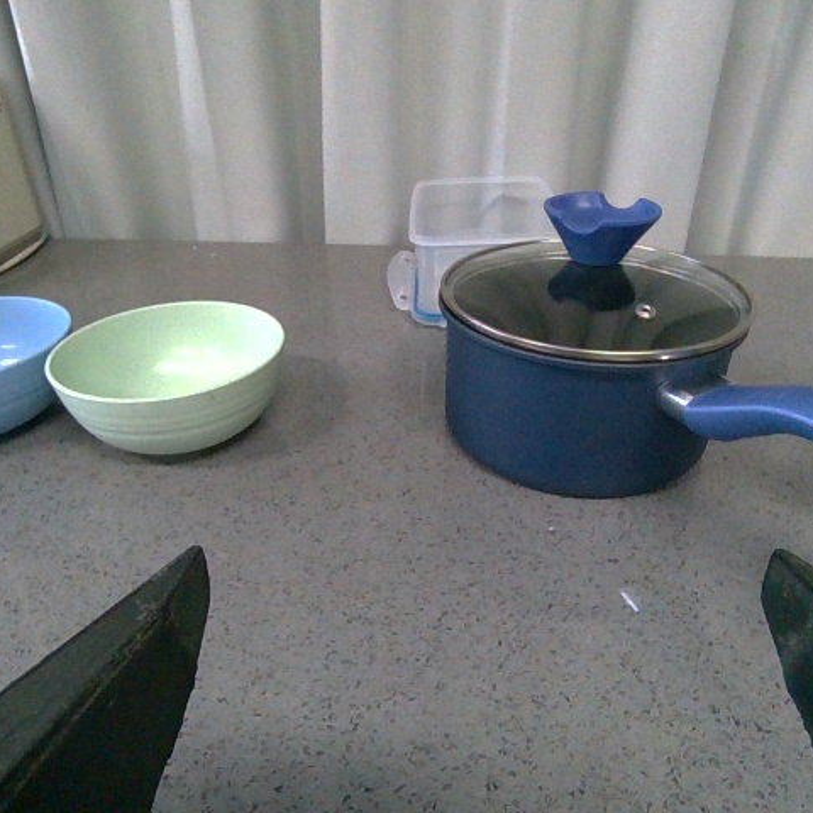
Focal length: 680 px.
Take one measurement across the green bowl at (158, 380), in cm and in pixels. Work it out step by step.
True span ≈ 12.6 cm
Edges: (48, 377), (278, 377)
Span in pixels = 278 - 48 = 230 px
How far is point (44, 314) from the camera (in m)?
0.46
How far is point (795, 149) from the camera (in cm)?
66.8
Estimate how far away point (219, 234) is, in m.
0.76
